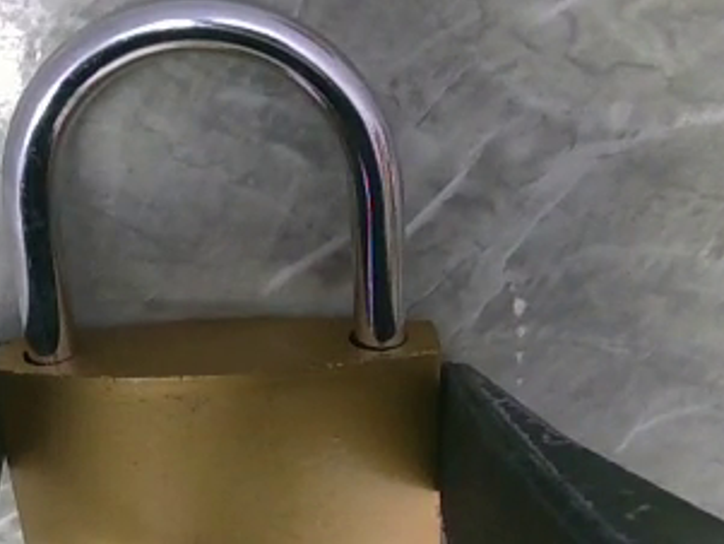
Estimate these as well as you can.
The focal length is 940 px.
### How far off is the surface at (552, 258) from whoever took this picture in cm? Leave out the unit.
14.7

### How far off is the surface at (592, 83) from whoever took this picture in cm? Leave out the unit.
13.6

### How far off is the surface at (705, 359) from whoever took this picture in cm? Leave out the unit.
15.6

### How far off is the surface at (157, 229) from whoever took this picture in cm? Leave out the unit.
14.0

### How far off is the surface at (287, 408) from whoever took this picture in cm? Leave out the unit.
13.3

